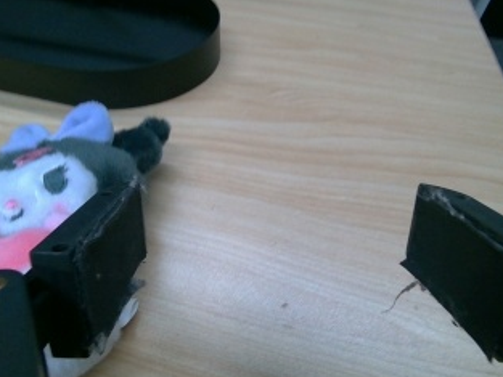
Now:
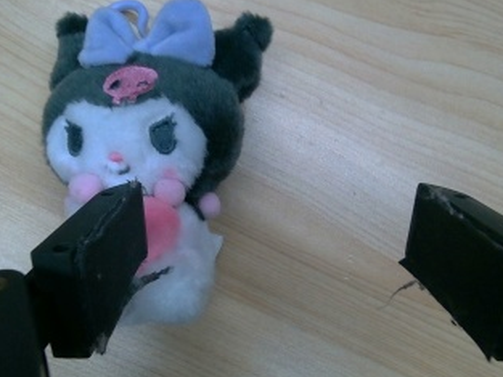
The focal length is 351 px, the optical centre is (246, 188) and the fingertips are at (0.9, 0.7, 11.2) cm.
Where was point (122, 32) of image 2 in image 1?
[38, 133]
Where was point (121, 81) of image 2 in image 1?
[28, 155]
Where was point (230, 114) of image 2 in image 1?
[122, 165]
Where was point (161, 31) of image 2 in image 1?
[68, 124]
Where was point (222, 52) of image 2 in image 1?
[122, 137]
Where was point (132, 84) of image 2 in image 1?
[36, 154]
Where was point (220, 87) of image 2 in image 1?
[116, 151]
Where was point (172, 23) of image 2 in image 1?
[77, 118]
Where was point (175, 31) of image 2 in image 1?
[79, 122]
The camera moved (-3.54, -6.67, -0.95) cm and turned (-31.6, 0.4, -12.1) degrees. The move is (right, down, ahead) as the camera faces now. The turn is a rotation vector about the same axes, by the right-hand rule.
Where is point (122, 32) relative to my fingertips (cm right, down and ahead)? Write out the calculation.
Match in image 1: (38, 133)
Lens distortion: small
Corrected for the turn = (38, 133) rotated by (31.6, -0.4, 12.1) degrees = (8, -179)
Parallax in y = -179 - 32 = -211 px
Pixels from centre = -179 - 188 = -367 px
Depth = (focal length × move down - pixels from centre × move ahead) / parallax = (351 × (-6.67) - (-367) × (-0.95)) / (-211) = (-2341.17 - 348.65) / (-211) = -2689.82 / (-211) = 12.7 cm
Right of the camera = (x - centre x) × depth / focal length = (122 - 246) × 12.7 / 351 = -4.5 cm
Down from the camera = (y - centre y) × depth / focal length = (32 - 188) × 12.7 / 351 = -5.6 cm
From the fingertips = (right, down, depth) - fingertips = (-4.5, -5.6, 12.7) - (0.9, 0.7, 11.2) = (-5.4, -6.3, 1.5) cm
If I closed now, would that point be between the fingertips? no
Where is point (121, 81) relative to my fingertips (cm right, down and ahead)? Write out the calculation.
Match in image 1: (28, 155)
Lens distortion: small
Corrected for the turn = (28, 155) rotated by (31.6, -0.4, 12.1) degrees = (-1, -143)
Parallax in y = -143 - 81 = -224 px
Pixels from centre = -143 - 188 = -331 px
Depth = (focal length × move down - pixels from centre × move ahead) / parallax = (351 × (-6.67) - (-331) × (-0.95)) / (-224) = (-2341.17 - 314.45) / (-224) = -2655.62 / (-224) = 11.9 cm
Right of the camera = (x - centre x) × depth / focal length = (121 - 246) × 11.9 / 351 = -4.2 cm
Down from the camera = (y - centre y) × depth / focal length = (81 - 188) × 11.9 / 351 = -3.6 cm
From the fingertips = (right, down, depth) - fingertips = (-4.2, -3.6, 11.9) - (0.9, 0.7, 11.2) = (-5.1, -4.3, 0.7) cm
If I closed now, would that point be between the fingertips? no
